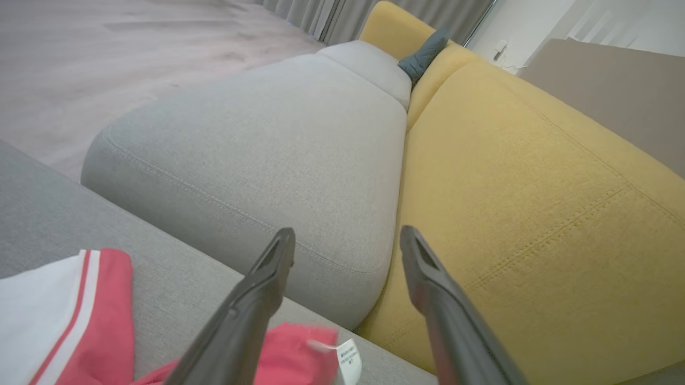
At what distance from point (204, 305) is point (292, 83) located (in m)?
0.709

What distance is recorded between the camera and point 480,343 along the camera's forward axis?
0.202 ft

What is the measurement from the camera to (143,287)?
246 millimetres

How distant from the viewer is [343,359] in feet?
0.910

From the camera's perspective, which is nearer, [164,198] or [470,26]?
[164,198]

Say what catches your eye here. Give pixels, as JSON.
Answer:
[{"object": "small white label", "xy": [348, 361]}]

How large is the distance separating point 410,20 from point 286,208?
2.345 meters

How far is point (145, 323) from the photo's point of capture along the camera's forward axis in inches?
8.84

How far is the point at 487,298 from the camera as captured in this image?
325 millimetres

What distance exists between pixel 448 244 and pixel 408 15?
2405mm

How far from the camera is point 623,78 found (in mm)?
657

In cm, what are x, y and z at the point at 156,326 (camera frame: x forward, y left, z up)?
(22.7, 16.3, -9.9)

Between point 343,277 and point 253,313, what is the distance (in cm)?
37.2

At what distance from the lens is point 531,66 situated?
1186 mm

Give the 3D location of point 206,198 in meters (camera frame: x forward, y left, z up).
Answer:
(0.405, 0.210, 0.023)

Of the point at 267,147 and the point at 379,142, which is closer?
the point at 267,147

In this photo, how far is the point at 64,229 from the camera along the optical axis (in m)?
0.251
